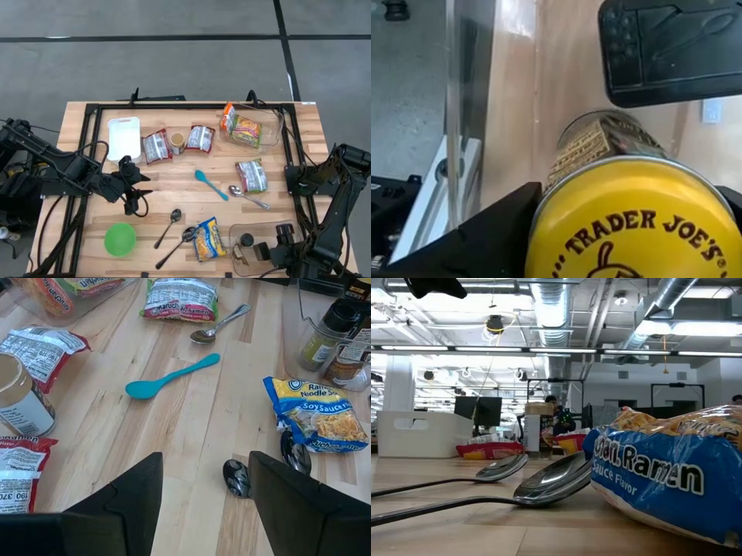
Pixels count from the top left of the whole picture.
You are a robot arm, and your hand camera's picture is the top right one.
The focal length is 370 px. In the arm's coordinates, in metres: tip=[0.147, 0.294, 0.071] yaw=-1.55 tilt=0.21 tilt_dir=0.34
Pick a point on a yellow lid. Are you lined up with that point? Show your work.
Yellow lid: at (637, 261)
Spot straight below the gripper: (628, 200)
Gap right in the picture ≈ 0.001 m
Gap up in the picture ≈ 0.000 m
Picture right, in the arm's axes = (cos(yaw), sin(yaw)) = (cos(-1.55), sin(-1.55)) = (0.021, -1.000)
Picture up, in the arm's axes = (-sin(yaw), cos(yaw)) = (1.000, 0.021)
Move = gap right · picture right + gap up · picture up = 0.001 · (0.021, -1.000) + 0.000 · (1.000, 0.021) = (0.000, -0.001) m
Target = tip + move = (0.147, 0.294) + (0.000, -0.001) = (0.147, 0.293) m
Distance to move = √(0.000² + (-0.001)²) = 0.001 m
Lined up (within 0.02 m)? 0.001 < 0.02, so yes
